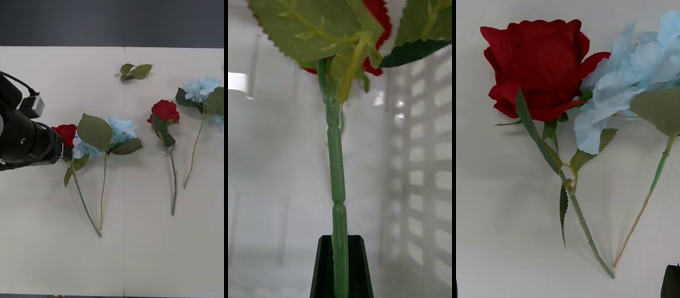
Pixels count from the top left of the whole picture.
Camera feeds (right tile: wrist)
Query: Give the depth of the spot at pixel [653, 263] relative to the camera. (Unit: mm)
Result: It's 319 mm away.
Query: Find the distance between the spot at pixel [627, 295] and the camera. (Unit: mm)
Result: Approximately 324 mm.
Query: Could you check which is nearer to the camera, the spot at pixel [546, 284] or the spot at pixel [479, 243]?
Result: The spot at pixel [479, 243] is closest.
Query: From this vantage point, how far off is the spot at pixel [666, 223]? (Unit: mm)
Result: Maybe 304 mm.
